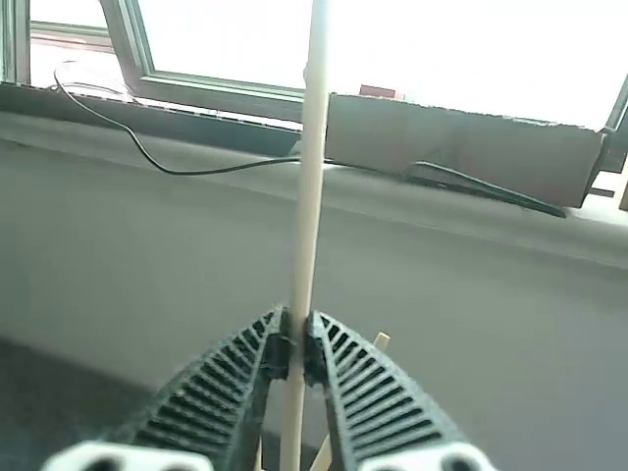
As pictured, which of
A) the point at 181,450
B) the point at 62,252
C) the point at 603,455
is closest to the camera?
the point at 181,450

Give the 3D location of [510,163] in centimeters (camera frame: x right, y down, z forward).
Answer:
(12.2, -4.7, 29.1)

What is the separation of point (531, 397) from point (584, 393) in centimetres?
3.7

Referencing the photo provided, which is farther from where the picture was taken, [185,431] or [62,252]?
[62,252]

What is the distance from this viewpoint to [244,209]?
15.31 inches

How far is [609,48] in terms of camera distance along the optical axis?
58.1cm

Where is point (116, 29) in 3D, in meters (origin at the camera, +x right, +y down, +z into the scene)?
(-0.319, -0.315, 0.679)

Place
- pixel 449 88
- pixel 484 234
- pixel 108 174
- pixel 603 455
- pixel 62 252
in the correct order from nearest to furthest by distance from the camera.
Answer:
pixel 484 234 → pixel 603 455 → pixel 108 174 → pixel 62 252 → pixel 449 88

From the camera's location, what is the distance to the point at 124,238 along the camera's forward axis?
0.441m

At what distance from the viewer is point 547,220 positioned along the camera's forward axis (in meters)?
0.287

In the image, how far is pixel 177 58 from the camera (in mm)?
762

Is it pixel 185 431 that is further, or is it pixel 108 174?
pixel 108 174

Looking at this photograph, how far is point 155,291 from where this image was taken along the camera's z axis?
1.460ft

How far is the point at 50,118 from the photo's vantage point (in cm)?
39.0

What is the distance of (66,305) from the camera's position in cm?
48.9

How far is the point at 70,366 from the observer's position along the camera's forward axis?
49.7cm

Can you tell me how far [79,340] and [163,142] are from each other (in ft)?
0.887

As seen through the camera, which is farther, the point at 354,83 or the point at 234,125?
the point at 354,83

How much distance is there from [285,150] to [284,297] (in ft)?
0.429

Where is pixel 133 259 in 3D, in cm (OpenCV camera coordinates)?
(-19.1, 2.4, 44.4)

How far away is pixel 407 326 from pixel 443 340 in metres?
0.030

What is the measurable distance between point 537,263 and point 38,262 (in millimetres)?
494

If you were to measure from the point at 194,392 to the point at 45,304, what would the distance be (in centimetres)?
50.0
